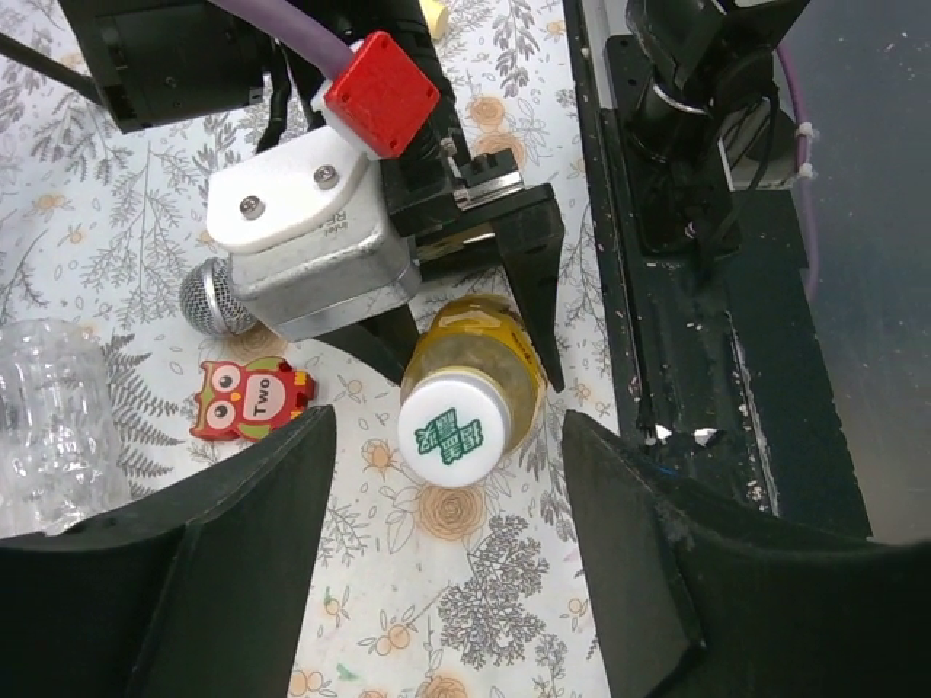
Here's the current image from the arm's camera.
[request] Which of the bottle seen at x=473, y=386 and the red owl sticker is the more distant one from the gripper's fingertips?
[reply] the red owl sticker
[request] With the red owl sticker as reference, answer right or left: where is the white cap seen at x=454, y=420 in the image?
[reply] right
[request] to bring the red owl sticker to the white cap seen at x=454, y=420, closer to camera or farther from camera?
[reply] closer
